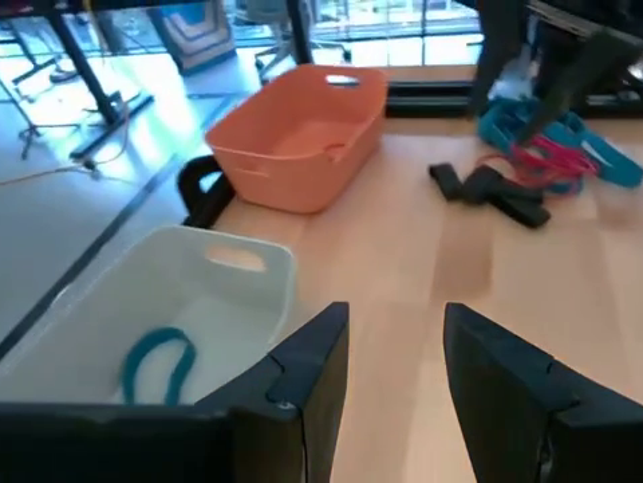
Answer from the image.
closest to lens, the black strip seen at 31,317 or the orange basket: the orange basket
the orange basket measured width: 0.22 m
